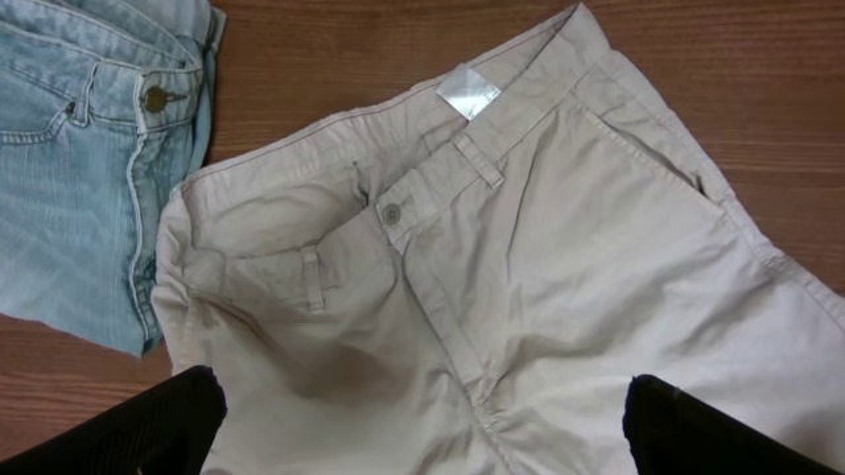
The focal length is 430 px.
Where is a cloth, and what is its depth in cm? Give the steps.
Location: (436, 269)
Edges: (159, 240), (767, 240)
Apparent span = 767 − 159 = 608 px
Real span ≈ 49.0 cm
Depth = focal length × real span ÷ apparent span = 430 × 49.0 ÷ 608 = 34.7 cm
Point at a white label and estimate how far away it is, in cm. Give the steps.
Location: (465, 87)
Edges: (449, 74), (484, 106)
Apparent span = √((484 − 449)² + (106 − 74)²) = 47 px
Real span ≈ 4.1 cm
Depth = focal length × real span ÷ apparent span = 430 × 4.1 ÷ 47 = 37.5 cm
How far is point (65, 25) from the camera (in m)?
0.308
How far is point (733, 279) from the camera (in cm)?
36.2
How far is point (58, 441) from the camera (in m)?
0.061
